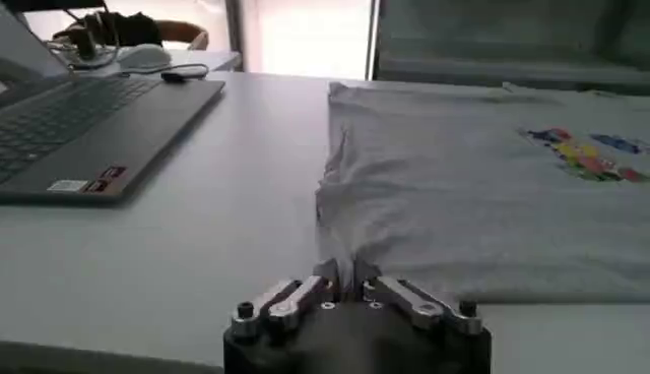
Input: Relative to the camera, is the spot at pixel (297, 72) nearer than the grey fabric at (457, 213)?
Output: no
